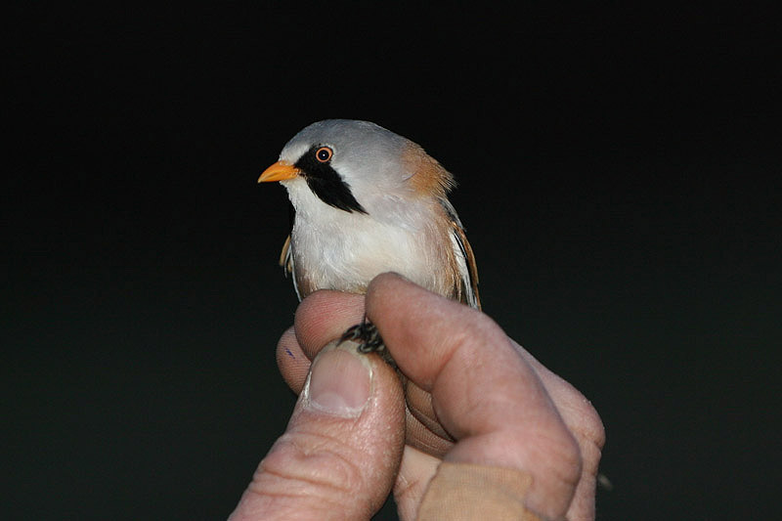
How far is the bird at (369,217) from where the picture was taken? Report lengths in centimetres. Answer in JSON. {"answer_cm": 17.8}
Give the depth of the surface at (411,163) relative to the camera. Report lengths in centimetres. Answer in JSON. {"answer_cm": 18.9}
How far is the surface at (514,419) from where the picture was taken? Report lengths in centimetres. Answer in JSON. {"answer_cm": 12.9}
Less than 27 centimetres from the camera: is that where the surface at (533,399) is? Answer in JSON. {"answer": true}
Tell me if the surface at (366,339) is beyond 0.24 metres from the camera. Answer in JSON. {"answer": false}
